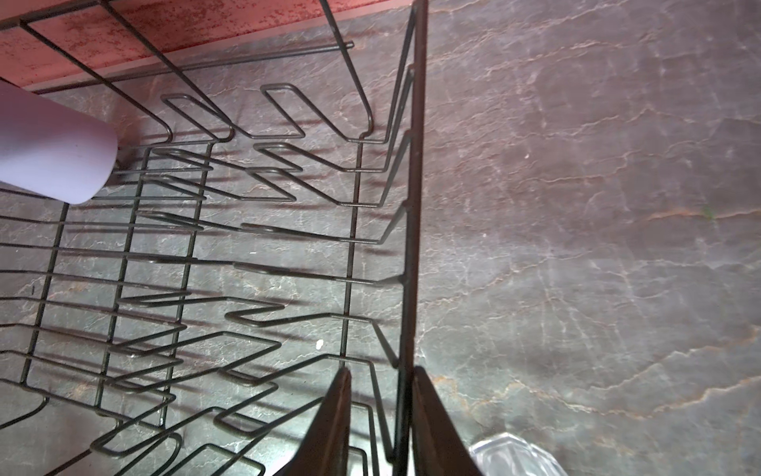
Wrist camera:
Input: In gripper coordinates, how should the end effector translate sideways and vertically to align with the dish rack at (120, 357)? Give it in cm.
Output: left by 24.9 centimeters; down by 13.4 centimeters
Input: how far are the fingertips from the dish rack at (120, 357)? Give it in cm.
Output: 30.9 centimeters
